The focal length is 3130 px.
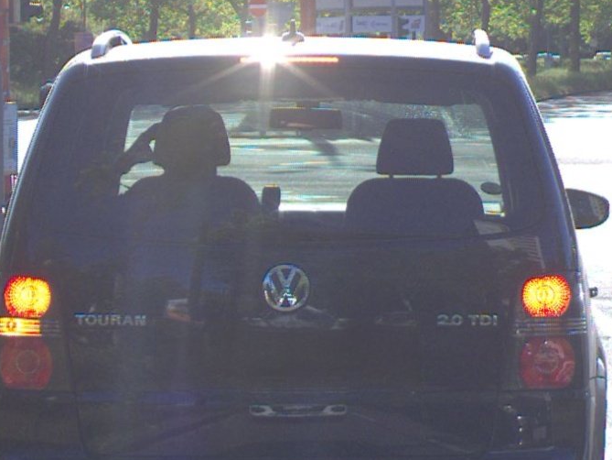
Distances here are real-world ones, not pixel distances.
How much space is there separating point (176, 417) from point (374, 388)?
20.3 inches

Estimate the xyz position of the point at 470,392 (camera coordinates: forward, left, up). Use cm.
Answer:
(802, -42, -41)

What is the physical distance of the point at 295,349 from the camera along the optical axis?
26.3ft

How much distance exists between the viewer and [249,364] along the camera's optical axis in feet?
26.5

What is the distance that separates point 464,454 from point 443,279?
1.46 ft

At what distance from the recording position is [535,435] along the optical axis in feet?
26.3

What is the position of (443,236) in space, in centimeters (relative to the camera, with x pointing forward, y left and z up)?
(799, -35, -2)

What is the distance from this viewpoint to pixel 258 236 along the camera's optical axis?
973 centimetres

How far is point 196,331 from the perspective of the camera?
312 inches

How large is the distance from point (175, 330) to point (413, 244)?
206cm

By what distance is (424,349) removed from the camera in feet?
26.8

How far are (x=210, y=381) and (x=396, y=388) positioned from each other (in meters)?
0.59

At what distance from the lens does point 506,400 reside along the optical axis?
26.1ft

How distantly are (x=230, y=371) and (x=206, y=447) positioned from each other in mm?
202

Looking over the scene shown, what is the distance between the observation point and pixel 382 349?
805 cm

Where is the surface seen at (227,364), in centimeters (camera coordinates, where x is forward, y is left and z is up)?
(809, 20, -34)

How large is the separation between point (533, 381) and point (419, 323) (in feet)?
1.17

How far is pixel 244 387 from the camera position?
8084 millimetres
